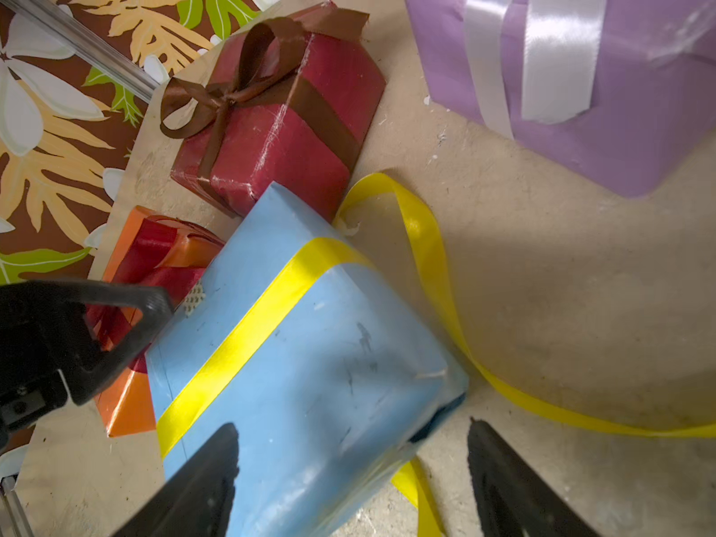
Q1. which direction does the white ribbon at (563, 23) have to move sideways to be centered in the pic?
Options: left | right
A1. left

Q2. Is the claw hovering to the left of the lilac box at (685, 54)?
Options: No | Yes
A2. Yes

